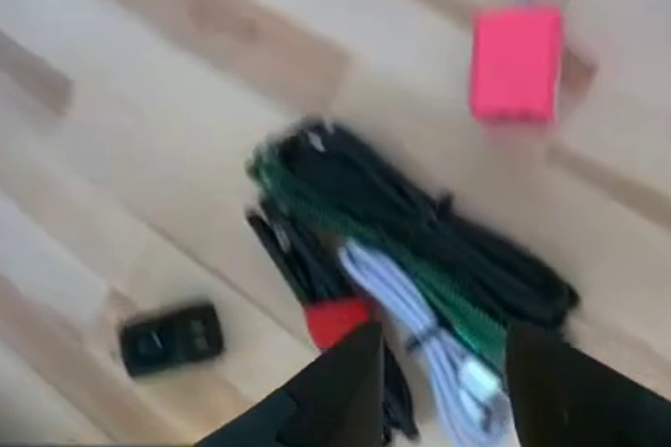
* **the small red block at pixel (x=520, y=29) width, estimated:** 3.2 centimeters
